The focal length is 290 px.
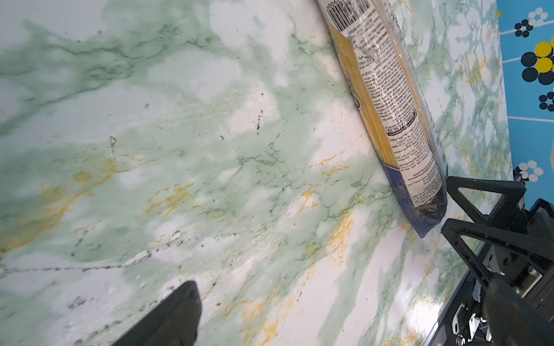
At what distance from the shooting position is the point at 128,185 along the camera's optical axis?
15.6 cm

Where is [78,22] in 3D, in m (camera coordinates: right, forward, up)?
(-0.082, 0.138, 0.061)

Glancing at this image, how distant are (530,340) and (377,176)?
0.672 feet

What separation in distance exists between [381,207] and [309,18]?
17.1cm

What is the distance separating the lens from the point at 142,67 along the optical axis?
153 millimetres

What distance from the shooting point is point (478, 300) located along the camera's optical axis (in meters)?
0.386

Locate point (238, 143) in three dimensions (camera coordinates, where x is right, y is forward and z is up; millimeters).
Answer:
(-21, 184, 18)

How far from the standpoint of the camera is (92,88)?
14.4 centimetres

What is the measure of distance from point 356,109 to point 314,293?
0.139m

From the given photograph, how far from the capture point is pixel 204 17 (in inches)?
6.48

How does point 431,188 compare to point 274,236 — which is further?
point 431,188

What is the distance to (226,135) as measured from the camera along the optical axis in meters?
0.179

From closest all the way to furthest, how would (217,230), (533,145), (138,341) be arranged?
(138,341), (217,230), (533,145)

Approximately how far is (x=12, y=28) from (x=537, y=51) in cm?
70.5

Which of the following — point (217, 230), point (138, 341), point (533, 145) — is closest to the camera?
point (138, 341)

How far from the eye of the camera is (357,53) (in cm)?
19.6

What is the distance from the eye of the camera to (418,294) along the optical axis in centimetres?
32.0

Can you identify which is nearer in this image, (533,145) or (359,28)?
(359,28)

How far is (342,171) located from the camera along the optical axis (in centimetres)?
23.6

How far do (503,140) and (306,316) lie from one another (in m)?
0.509

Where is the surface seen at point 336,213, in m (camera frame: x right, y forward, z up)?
(0.049, 0.237, -0.029)

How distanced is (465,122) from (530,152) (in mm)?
311
